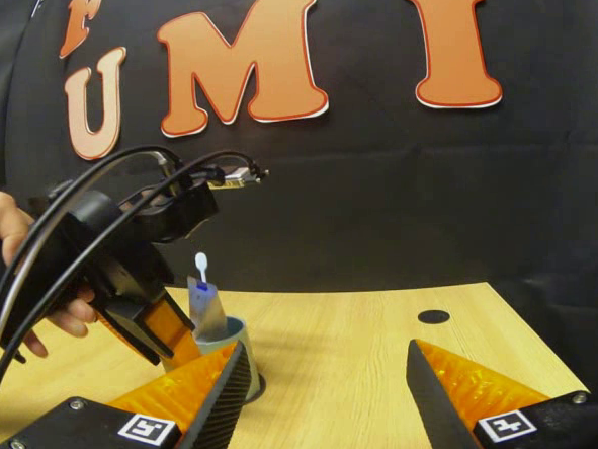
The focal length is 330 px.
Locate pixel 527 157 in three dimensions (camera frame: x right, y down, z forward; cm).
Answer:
(39.8, -12.8, 44.9)

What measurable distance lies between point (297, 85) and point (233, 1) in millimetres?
281

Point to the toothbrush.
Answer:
(201, 267)

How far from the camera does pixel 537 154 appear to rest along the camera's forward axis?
440 millimetres

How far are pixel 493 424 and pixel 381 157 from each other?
51.8 centimetres

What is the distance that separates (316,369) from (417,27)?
64.0cm

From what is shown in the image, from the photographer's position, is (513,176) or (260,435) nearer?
(260,435)

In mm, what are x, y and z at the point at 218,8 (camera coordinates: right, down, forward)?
(-184, -511, 522)

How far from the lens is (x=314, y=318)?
22.50 inches

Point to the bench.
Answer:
(340, 443)

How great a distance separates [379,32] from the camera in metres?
0.452

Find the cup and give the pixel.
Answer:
(257, 383)

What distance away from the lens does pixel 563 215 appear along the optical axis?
18.04 inches

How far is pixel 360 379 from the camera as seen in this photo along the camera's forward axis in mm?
375

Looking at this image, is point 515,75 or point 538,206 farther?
point 538,206

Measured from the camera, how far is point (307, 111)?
538 millimetres

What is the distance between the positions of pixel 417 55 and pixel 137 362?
0.746 metres

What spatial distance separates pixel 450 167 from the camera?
50.3 centimetres

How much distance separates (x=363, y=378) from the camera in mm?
376
